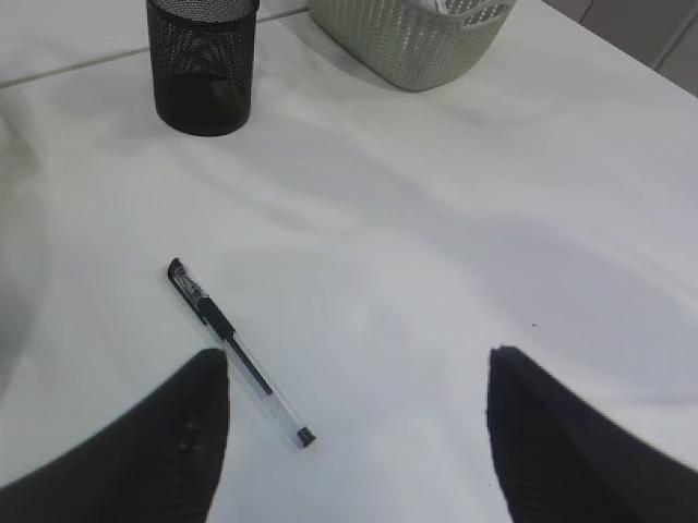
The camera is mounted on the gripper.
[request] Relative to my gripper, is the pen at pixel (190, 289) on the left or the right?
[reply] left
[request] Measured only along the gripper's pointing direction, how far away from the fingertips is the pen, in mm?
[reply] 215 mm
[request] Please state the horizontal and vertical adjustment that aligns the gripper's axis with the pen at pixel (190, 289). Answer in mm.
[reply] left 108 mm and down 81 mm
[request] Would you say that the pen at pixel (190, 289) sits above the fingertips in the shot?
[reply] yes
